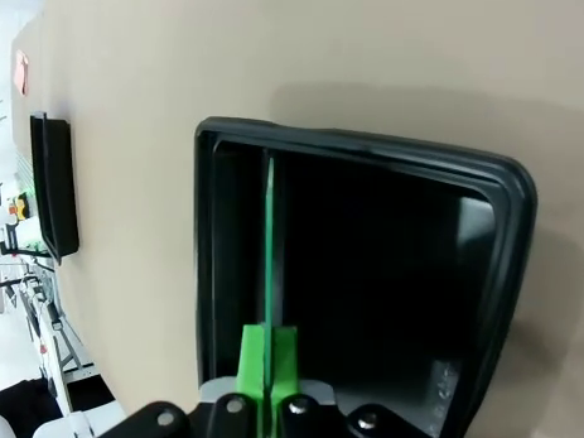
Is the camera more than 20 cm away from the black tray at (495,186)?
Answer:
No.
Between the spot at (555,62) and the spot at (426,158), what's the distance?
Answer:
About 5 cm.
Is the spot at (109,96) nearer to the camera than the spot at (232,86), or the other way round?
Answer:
The spot at (232,86).
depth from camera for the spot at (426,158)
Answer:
About 11 cm.
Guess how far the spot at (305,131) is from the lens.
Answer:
About 13 cm.
